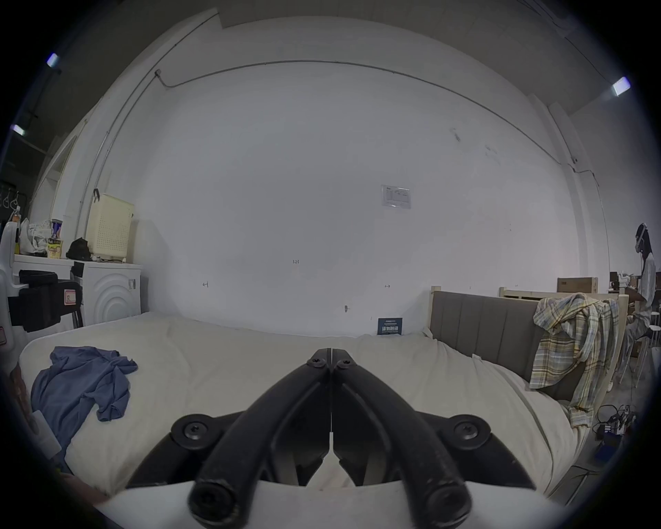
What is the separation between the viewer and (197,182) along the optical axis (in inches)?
48.90

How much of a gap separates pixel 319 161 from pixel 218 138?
0.941 m

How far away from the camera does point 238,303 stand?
3.965 ft

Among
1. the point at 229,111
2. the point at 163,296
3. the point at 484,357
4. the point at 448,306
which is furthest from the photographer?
the point at 229,111

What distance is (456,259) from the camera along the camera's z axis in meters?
1.324

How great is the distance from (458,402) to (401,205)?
125.3 cm

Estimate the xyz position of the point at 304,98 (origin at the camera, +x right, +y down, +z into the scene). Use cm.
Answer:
(-23.6, -149.9, 133.7)

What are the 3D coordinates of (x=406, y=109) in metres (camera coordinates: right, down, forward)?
(0.724, -1.491, 1.393)

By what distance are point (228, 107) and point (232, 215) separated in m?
1.175

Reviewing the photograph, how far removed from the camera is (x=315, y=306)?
1239 mm

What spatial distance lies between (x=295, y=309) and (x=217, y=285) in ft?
1.873

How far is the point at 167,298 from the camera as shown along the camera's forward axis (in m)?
1.174

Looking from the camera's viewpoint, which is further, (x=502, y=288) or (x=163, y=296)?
(x=502, y=288)

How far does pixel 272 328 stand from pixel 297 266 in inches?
17.51

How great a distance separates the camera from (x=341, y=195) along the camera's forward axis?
4.253ft

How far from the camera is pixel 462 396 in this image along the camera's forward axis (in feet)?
1.413

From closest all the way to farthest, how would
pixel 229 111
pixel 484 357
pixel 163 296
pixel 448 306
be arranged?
1. pixel 484 357
2. pixel 448 306
3. pixel 163 296
4. pixel 229 111

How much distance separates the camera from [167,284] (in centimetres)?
118.2

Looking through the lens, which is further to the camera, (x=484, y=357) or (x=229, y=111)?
(x=229, y=111)

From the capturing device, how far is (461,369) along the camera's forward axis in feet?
2.002

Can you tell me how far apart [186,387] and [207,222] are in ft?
3.796

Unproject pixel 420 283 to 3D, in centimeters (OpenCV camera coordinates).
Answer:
(64.2, 13.3, 129.3)
